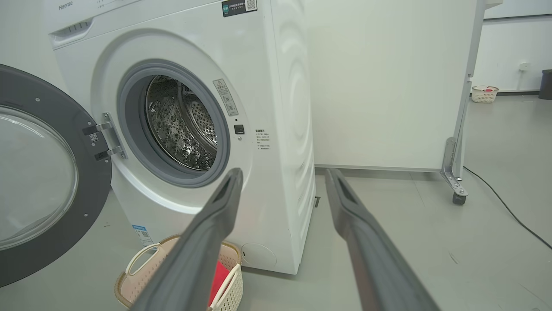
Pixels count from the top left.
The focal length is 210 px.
1. I need to know if the washing machine door at x=43, y=172 is closer than 11 inches to the camera.
No.
2. Compare the depth of the point at x=302, y=236 and the point at x=33, y=80. Which is farther?
The point at x=302, y=236.
3. depth of the point at x=479, y=82
99.0 inches.
4. The point at x=396, y=239 — depth?
29.9 inches.
5. How far into the scene is the point at x=469, y=272, counting from the camera?
23.8 inches.
6. please estimate depth for the point at x=493, y=105
87.0 inches.
